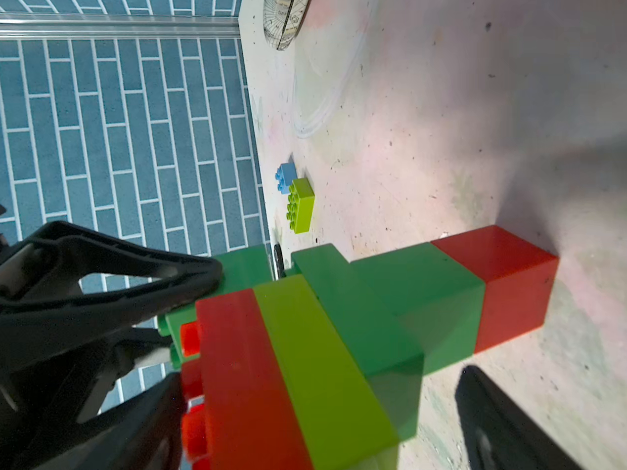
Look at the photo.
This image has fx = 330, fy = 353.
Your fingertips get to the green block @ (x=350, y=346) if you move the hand 1 centimeter to the right, 1 centimeter up and 0 centimeters forward.
